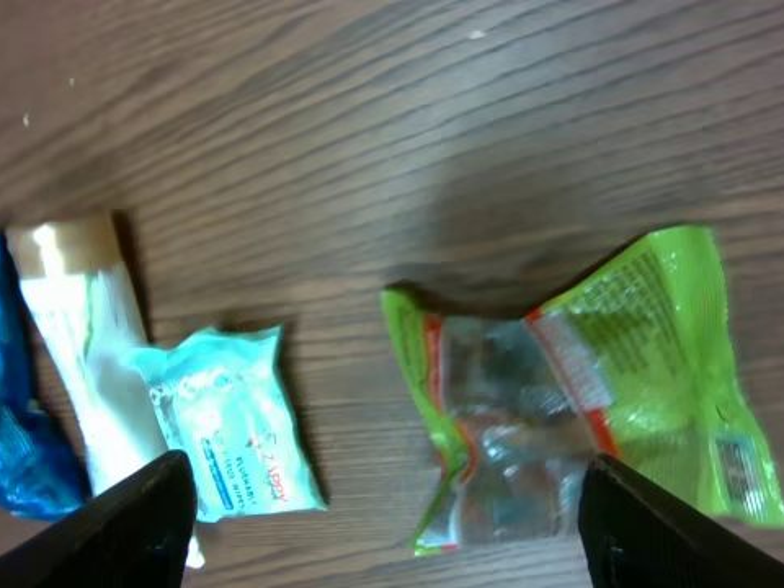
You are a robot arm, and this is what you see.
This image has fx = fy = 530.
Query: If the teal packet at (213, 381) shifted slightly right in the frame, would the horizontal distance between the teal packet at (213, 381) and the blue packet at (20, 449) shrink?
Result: no
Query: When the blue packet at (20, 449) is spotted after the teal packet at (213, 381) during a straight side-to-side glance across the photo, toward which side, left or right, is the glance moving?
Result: left
